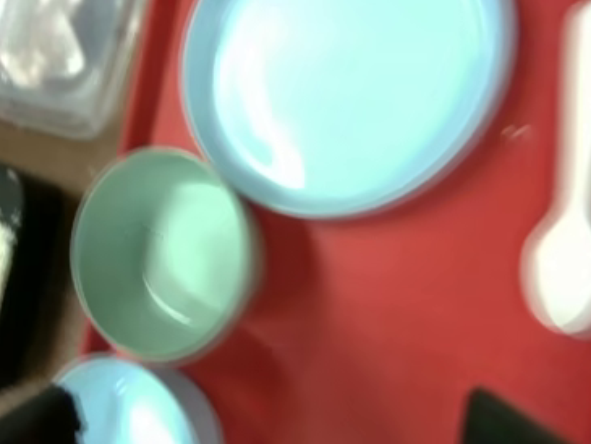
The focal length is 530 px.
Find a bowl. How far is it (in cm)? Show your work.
Pixel: (162, 242)
Opposite edges: (93, 187), (230, 325)
Apparent size = √((230 - 93)² + (325 - 187)²) = 194 px
True size ≈ 11.8 cm
Depth = focal length · true size / apparent size = 530 · 11.8 / 194 = 32.2 cm
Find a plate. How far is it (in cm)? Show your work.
Pixel: (348, 49)
Opposite edges: (182, 72), (507, 72)
Apparent size = 507 - 182 = 325 px
True size ≈ 18.8 cm
Depth = focal length · true size / apparent size = 530 · 18.8 / 325 = 30.7 cm
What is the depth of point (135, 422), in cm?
34.8
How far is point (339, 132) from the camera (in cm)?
30.5
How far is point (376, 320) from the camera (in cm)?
29.0
